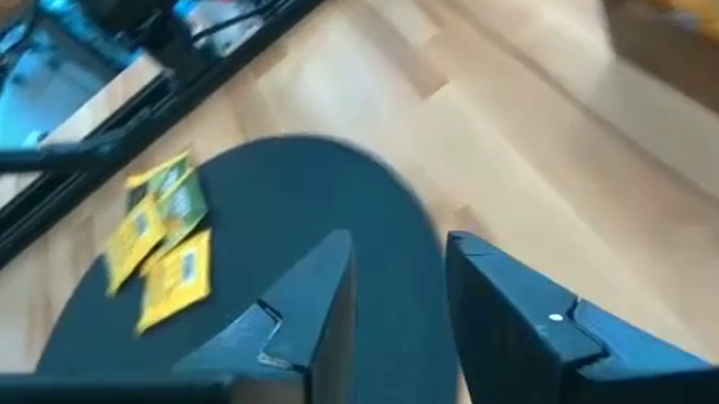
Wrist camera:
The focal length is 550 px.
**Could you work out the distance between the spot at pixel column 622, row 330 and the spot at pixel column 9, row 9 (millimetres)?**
1667

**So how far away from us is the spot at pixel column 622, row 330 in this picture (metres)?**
0.069

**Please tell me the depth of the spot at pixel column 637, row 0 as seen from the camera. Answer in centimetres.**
28.8

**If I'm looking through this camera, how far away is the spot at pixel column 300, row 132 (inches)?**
18.0

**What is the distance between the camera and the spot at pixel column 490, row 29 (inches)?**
15.8

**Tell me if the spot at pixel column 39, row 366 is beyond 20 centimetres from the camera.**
Yes.

